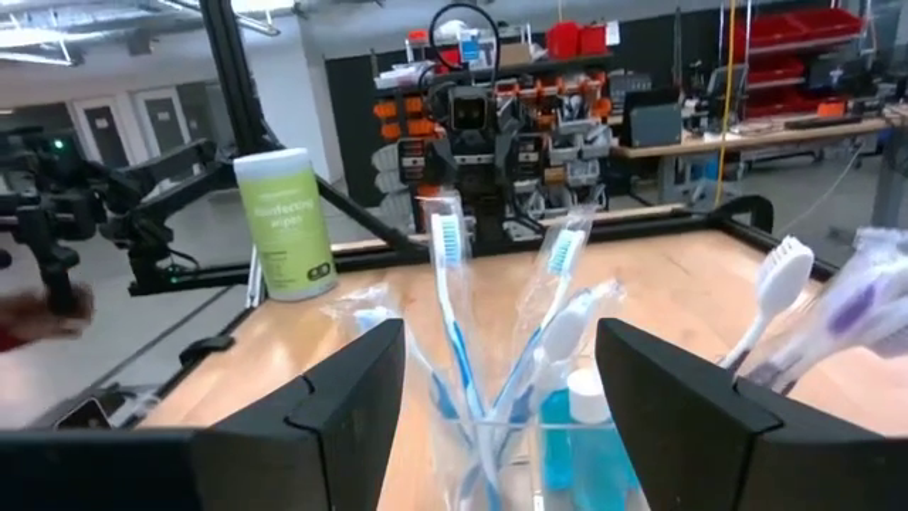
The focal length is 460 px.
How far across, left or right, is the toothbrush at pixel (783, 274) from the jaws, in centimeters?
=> 12.1 right
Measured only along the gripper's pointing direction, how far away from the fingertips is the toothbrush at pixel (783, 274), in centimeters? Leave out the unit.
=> 7.2
